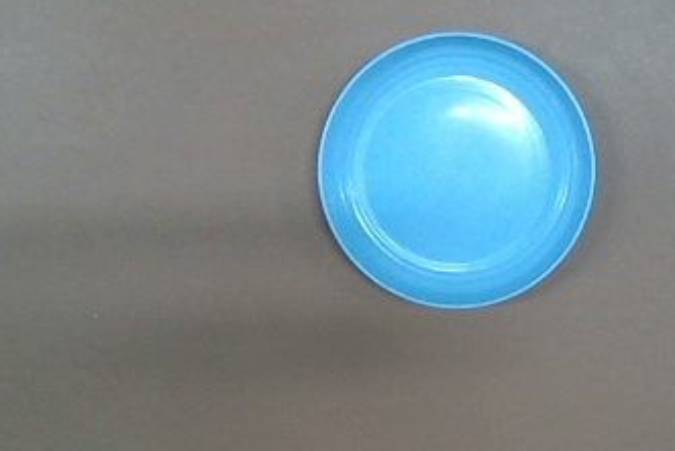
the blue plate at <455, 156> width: 20 cm
